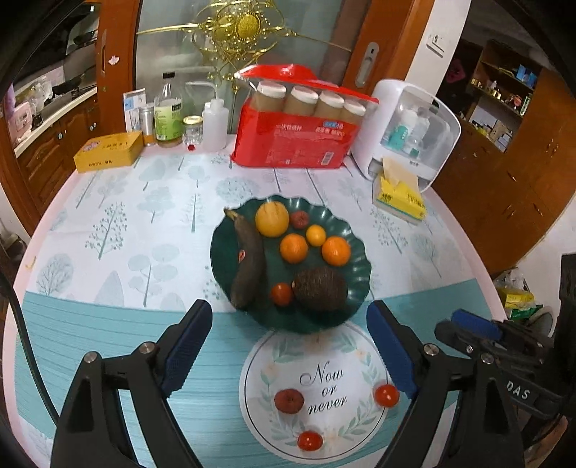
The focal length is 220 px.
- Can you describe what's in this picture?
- A gripper reaches over a table with a patterned cloth, where a dark green dish of fruit and vegetables sits near a round printed mat, with jars, bottles and boxes behind.
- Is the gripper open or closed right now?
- It is open
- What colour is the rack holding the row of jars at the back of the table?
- The rack is red.
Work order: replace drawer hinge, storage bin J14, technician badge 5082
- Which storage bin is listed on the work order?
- The storage bin listed is J14.
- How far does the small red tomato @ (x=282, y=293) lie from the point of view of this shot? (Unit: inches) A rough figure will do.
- 11 inches
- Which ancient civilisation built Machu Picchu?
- The Inca
